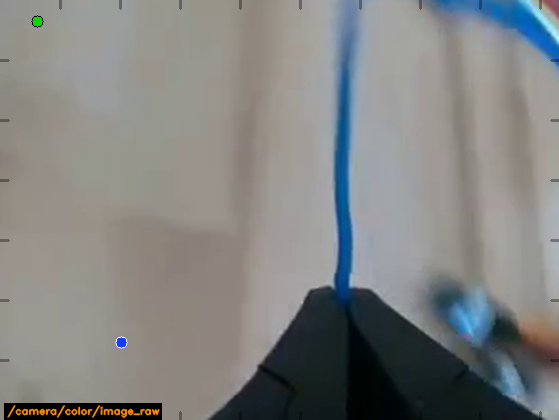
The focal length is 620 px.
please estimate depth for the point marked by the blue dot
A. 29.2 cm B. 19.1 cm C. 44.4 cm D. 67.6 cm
B. 19.1 cm
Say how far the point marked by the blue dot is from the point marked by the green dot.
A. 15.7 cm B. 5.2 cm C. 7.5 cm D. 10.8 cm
D. 10.8 cm
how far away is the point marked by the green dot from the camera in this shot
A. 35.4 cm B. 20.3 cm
B. 20.3 cm
